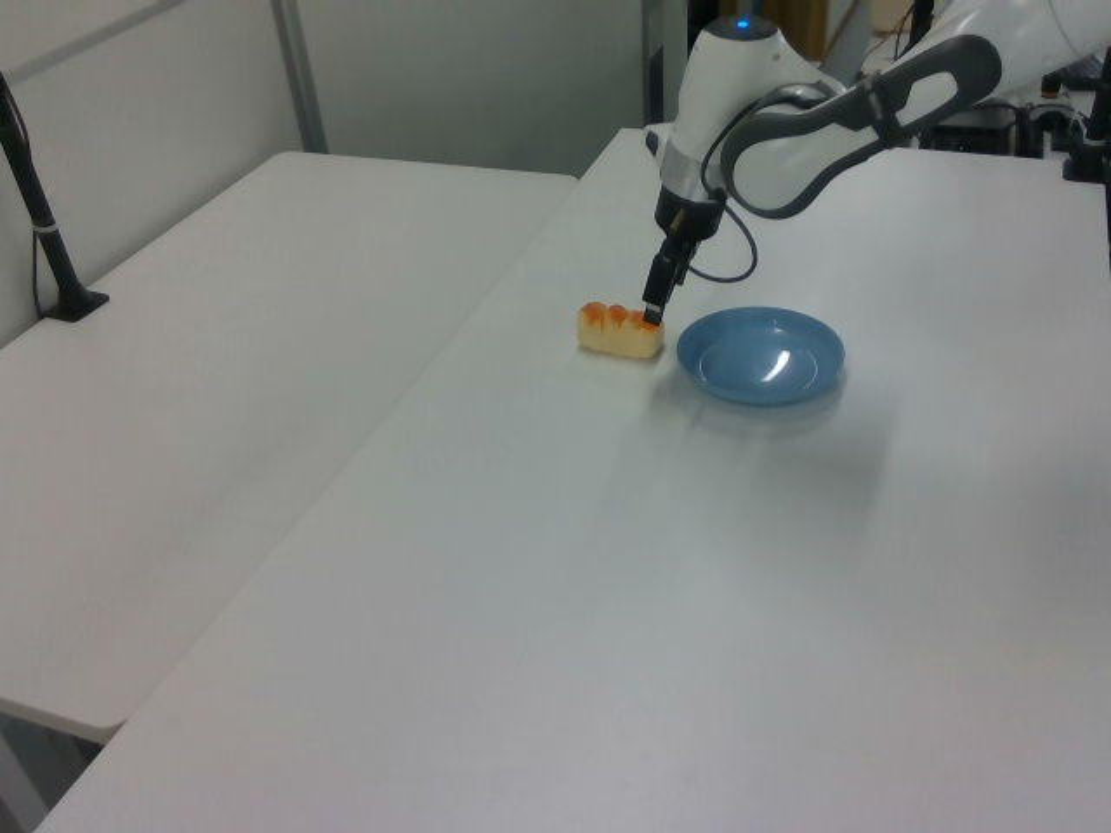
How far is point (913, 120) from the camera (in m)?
0.921
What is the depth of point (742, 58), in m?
1.021
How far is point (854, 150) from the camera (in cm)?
95.0
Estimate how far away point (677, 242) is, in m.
1.176
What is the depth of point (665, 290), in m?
1.181
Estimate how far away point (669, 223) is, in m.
1.168
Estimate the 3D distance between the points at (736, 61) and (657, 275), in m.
0.249
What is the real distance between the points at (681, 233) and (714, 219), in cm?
3.9
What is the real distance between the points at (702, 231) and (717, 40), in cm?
21.5
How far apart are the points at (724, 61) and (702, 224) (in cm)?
18.9
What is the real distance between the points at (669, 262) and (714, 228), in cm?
6.6
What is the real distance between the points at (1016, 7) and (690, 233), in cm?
39.7
